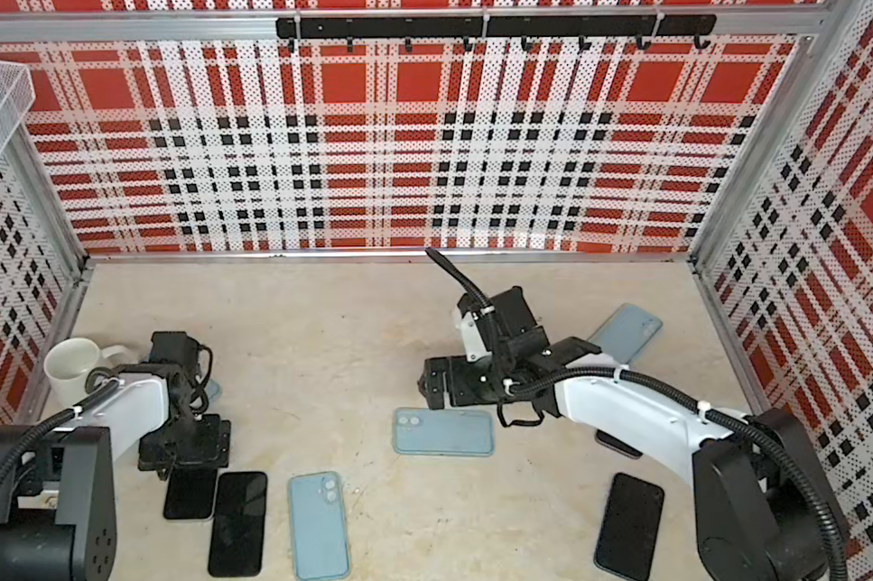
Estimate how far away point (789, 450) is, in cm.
50.0
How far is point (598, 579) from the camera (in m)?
0.860
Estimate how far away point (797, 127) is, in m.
1.008
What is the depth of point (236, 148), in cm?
110.3
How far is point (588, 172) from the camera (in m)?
1.159
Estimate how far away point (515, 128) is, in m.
1.081
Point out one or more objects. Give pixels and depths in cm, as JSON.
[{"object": "black phone", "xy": [619, 540], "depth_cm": 90.4}, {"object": "black hook rail", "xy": [639, 28], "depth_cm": 89.9}]
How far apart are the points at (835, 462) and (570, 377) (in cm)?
57.2
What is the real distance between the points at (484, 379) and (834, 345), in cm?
53.7
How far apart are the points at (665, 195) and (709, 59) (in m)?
0.265
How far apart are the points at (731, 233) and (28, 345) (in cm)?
124.1
